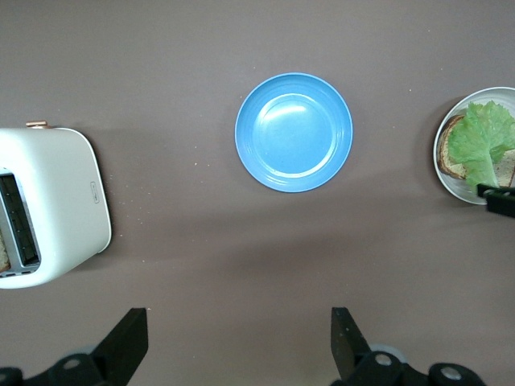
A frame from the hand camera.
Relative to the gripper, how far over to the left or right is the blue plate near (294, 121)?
6.8 cm to the right

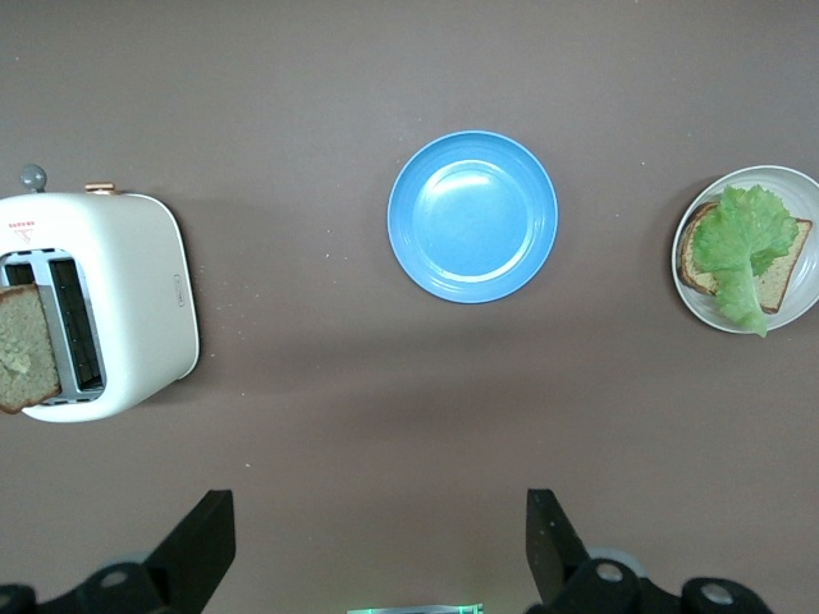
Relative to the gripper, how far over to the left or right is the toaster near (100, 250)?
28.1 cm to the left

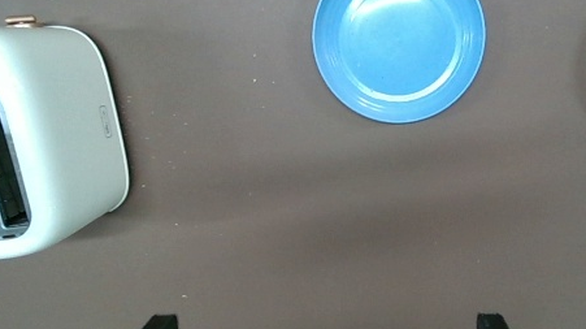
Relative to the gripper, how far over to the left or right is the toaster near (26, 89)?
30.1 cm to the left

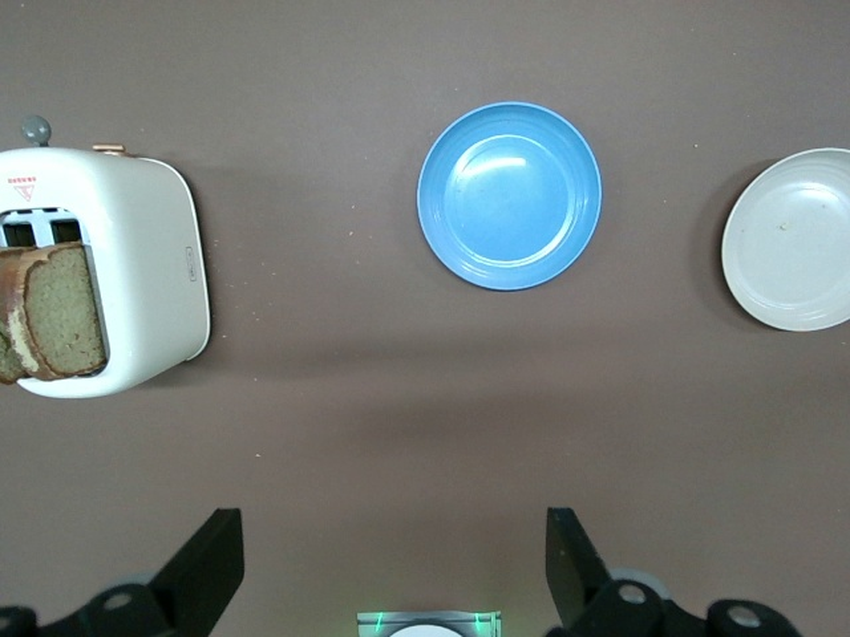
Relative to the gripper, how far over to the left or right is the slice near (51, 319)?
29.0 cm to the left

